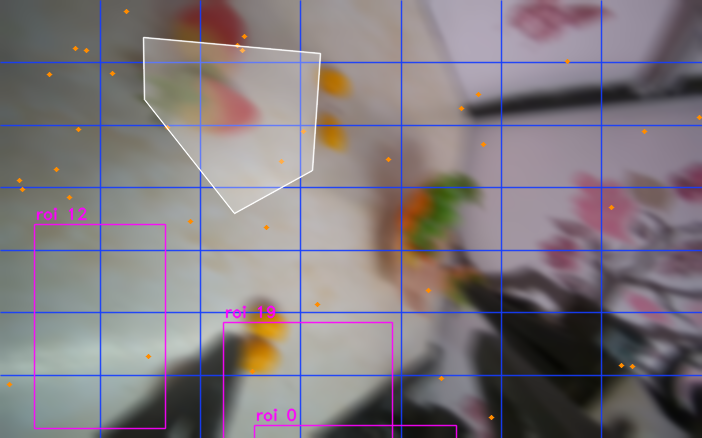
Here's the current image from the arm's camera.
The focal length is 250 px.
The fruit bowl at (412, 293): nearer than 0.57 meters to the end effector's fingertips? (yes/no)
Yes.
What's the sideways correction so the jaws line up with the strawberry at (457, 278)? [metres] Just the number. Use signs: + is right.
+0.095
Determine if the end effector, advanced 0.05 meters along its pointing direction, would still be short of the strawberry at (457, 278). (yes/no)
Yes.
